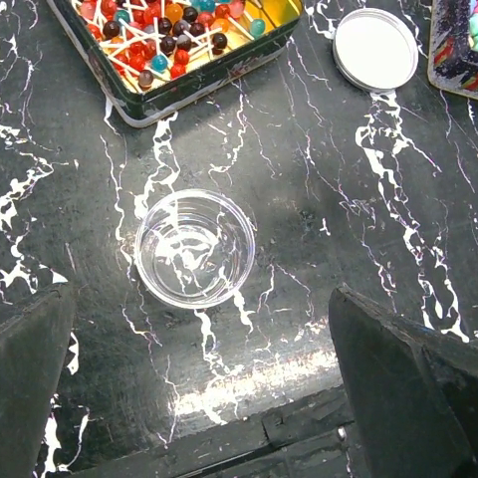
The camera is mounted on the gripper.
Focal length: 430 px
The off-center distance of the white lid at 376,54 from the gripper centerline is 169 mm right.
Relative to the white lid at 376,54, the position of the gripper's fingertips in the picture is lower.
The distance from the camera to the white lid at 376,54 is 417 mm.
